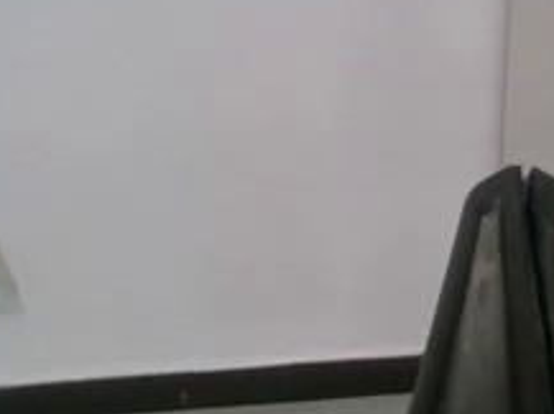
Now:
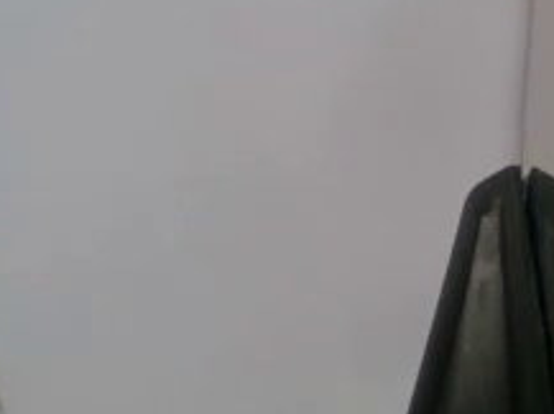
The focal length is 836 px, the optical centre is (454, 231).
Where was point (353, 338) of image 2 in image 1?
[351, 221]
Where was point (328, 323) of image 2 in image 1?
[327, 204]
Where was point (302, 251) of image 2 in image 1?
[303, 127]
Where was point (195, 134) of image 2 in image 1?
[202, 2]
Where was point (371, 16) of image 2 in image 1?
out of view
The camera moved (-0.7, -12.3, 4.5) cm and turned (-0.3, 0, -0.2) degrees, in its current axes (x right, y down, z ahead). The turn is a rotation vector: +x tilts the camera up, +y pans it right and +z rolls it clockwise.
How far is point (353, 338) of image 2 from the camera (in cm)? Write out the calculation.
In image 1: (351, 221)
Lens distortion: small
Without the rotation = (351, 221) rotated by (0.3, 0, 0.2) degrees = (351, 216)
Shift in y = 216 - 338 = -122 px
Pixels from centre = 216 - 231 = -15 px
Depth = (focal length × move down - pixels from centre × move ahead) / shift = (836 × (-12.3) - (-15) × 4.5) / (-122) = (-10282.8 - (-67.5)) / (-122) = -10215.3 / (-122) = 83.7 cm
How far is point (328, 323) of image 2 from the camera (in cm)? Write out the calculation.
In image 1: (327, 204)
Lens distortion: small
Without the rotation = (327, 204) rotated by (0.3, 0, 0.2) degrees = (327, 199)
Shift in y = 199 - 323 = -124 px
Pixels from centre = 199 - 231 = -32 px
Depth = (focal length × move down - pixels from centre × move ahead) / shift = (836 × (-12.3) - (-32) × 4.5) / (-124) = (-10282.8 - (-144)) / (-124) = -10138.8 / (-124) = 81.8 cm
